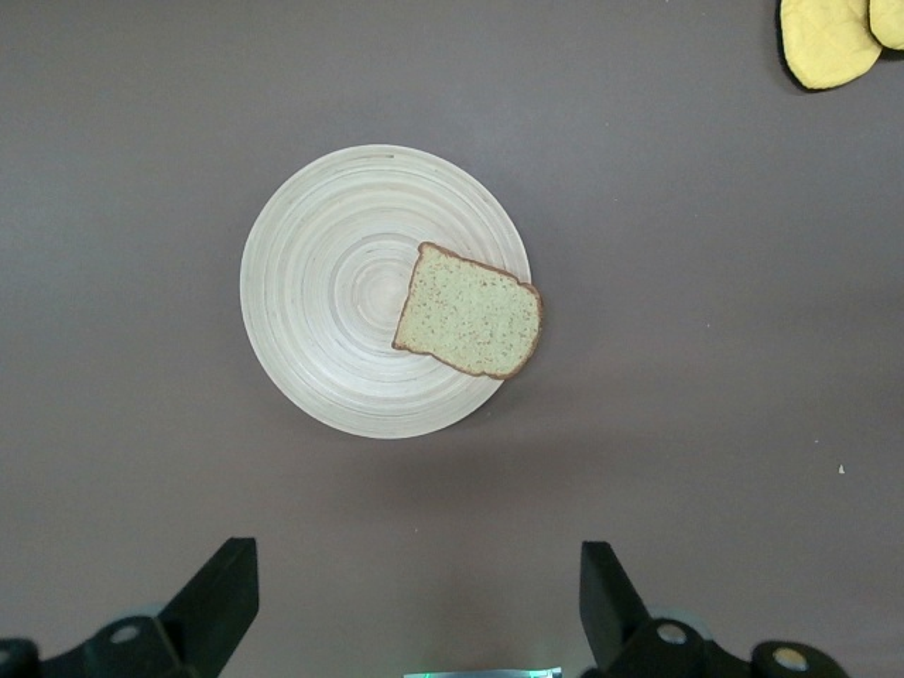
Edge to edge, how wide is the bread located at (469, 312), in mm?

Something like 139 mm.

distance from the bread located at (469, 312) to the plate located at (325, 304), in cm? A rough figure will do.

Approximately 16 cm.

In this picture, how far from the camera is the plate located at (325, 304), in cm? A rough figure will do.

The depth is 59 cm.

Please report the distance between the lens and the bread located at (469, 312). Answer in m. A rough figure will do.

It's about 0.55 m away.

